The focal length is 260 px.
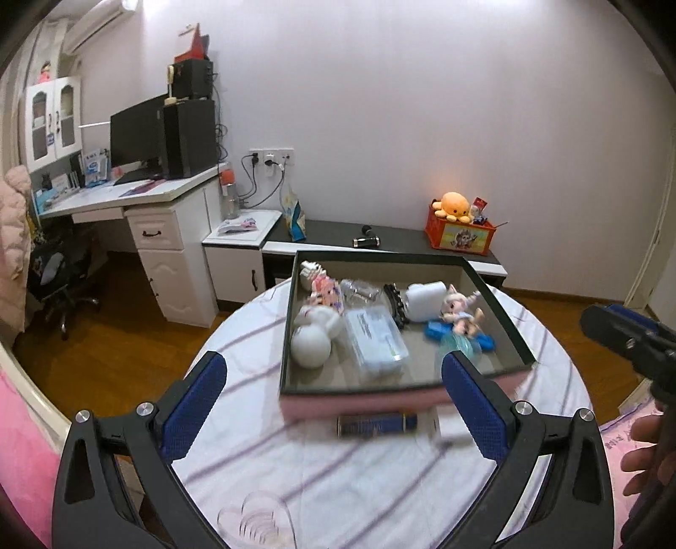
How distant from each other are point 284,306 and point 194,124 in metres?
1.071

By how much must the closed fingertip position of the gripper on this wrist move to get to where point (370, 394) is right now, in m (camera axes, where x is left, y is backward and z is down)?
(-0.034, -0.076, 0.065)

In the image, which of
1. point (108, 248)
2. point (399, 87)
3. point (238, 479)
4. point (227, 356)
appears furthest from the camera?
point (108, 248)

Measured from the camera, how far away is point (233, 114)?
1.097 m

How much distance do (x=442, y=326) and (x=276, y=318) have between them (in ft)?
0.728

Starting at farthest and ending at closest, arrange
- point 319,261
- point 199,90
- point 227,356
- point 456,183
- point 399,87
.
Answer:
point 456,183 > point 399,87 > point 199,90 > point 319,261 > point 227,356

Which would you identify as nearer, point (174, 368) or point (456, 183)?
point (174, 368)

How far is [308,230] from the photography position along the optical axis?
1.281 meters

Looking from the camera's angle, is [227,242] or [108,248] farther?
[108,248]

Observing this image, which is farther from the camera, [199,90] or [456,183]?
[456,183]

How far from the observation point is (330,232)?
1.275 meters

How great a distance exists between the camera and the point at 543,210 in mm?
1189

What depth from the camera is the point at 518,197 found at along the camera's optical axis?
3.896 feet

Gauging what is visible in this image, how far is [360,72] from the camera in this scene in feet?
3.115

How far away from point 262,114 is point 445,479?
1.451 meters

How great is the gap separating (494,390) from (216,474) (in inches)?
9.13

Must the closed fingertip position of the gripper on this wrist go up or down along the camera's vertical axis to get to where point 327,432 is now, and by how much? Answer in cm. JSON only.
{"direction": "down", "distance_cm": 11.4}

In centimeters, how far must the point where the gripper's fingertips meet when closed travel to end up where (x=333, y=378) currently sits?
15.8

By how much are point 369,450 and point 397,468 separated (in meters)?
0.033

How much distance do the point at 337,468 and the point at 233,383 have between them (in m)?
0.143

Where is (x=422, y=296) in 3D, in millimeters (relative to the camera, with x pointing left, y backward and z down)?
(-119, -326, 24)

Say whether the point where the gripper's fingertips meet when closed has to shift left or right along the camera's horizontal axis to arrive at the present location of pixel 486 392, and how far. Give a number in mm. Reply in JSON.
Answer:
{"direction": "right", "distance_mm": 54}

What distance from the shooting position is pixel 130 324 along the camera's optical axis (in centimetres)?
118.0

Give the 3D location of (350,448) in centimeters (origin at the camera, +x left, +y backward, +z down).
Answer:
(-1.8, -20.6, 16.0)

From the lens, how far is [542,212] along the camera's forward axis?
3.933 feet

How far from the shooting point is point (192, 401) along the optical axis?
75mm

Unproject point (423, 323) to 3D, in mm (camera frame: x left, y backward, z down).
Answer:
(-128, -345, 64)
